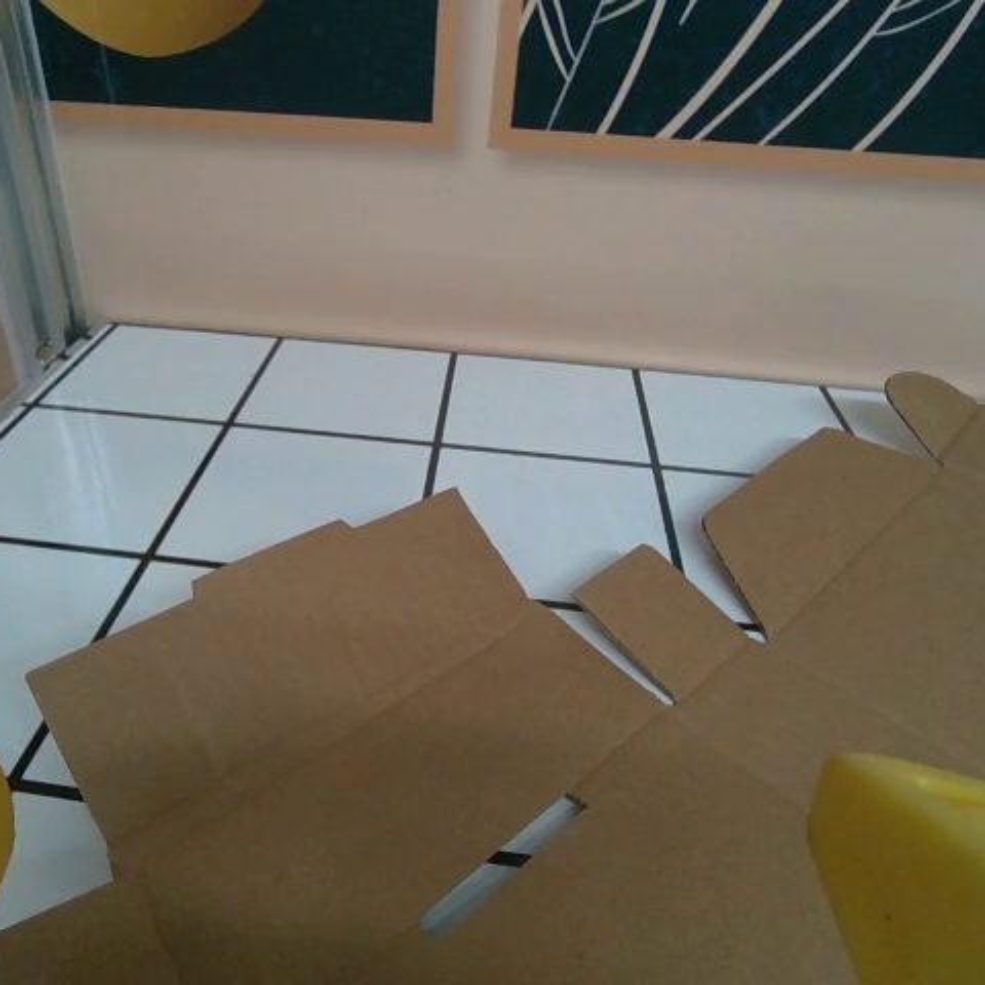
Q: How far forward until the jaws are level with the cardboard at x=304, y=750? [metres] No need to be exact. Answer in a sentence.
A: In the pointing direction, the distance still to close between the jaws and the cardboard at x=304, y=750 is 0.11 m.
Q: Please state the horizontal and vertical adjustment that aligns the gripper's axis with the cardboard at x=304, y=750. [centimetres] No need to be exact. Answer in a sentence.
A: It's 3 cm to the left and 10 cm down in the gripper's frame.
